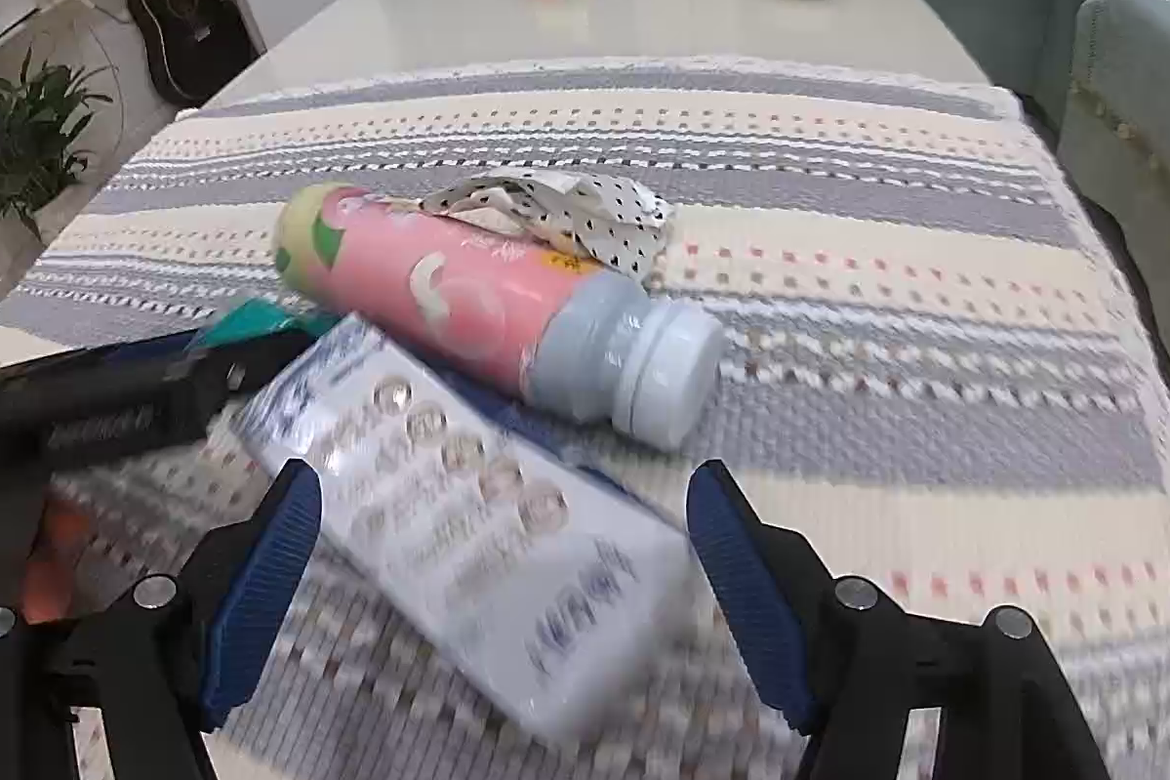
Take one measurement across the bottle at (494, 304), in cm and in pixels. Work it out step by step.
Physical size ≈ 4.3 cm
Edge pixels: (471, 374), (517, 240)
Size in the image = sqrt((517 - 471)^2 + (374 - 240)^2) = 142 px
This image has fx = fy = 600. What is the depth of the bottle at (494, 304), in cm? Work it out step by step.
Distance = focal length * physical size / size in the image = 600 * 4.3 / 142 = 18.2 cm
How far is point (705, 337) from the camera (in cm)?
15.6
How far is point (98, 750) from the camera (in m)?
0.131
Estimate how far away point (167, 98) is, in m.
1.685
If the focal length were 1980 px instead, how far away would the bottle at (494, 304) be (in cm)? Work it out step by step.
Distance = focal length * physical size / size in the image = 1980 * 4.3 / 142 = 60.0 cm
